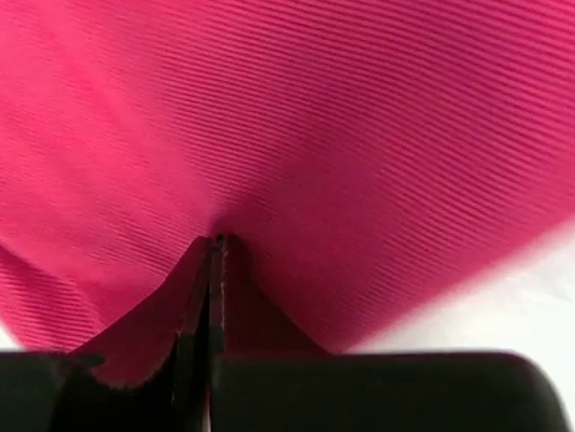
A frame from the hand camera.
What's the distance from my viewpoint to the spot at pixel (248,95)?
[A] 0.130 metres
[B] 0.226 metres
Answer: A
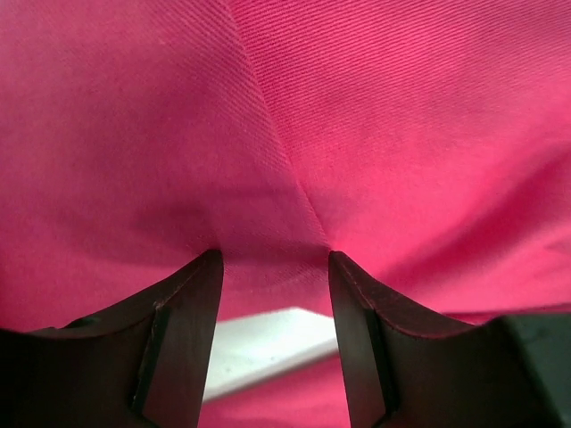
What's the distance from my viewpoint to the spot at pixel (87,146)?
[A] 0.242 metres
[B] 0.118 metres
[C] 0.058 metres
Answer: B
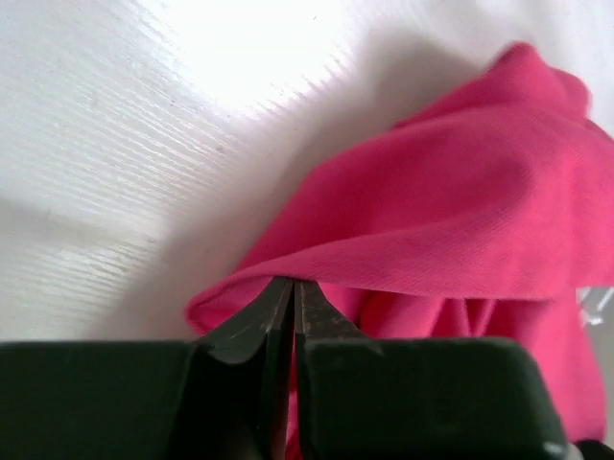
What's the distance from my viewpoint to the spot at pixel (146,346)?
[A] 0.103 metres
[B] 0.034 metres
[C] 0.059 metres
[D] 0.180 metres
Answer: B
